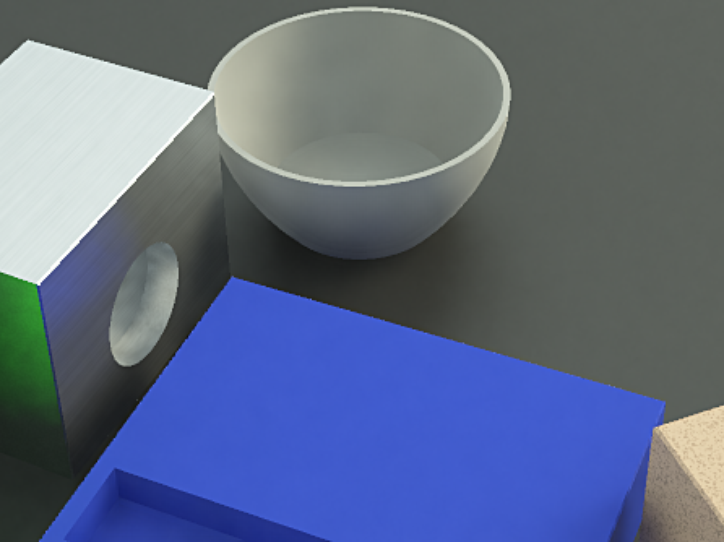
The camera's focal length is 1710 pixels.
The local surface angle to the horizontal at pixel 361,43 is 76 degrees.
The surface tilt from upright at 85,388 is 0 degrees.
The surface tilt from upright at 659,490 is 0 degrees.
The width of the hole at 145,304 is 3.7 centimetres.
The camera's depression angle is 42 degrees.
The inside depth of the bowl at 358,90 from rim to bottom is 4.0 centimetres.
